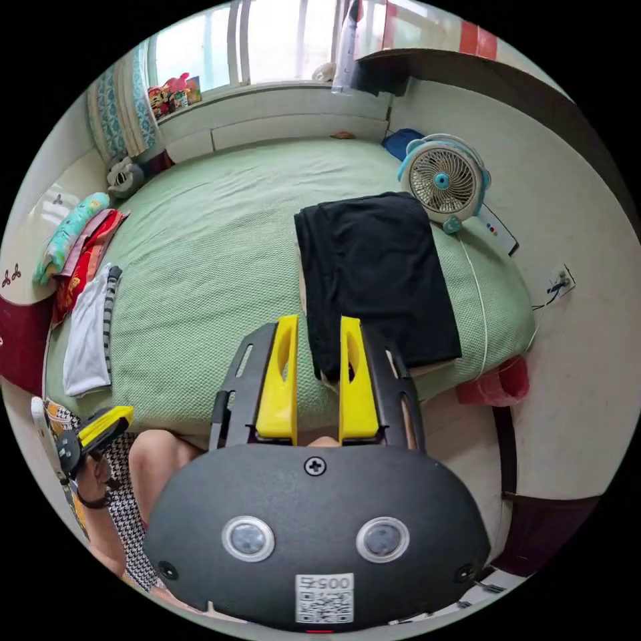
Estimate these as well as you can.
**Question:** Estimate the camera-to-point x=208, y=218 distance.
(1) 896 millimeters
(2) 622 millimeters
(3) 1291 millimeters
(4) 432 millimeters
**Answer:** 4

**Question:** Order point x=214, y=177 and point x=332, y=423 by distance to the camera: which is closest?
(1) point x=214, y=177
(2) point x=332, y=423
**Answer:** 2

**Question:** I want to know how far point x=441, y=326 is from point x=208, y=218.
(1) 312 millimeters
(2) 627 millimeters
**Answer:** 2

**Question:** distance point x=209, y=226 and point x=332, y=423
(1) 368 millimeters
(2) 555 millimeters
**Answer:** 2

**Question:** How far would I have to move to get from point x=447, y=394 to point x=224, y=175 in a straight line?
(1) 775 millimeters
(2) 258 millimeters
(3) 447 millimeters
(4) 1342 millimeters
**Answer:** 4

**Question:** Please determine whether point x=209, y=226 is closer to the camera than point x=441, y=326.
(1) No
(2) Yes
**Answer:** 1

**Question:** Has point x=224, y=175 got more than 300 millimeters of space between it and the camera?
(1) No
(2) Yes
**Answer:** 2

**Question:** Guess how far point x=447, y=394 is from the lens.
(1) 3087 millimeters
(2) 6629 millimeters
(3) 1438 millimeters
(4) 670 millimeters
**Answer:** 4

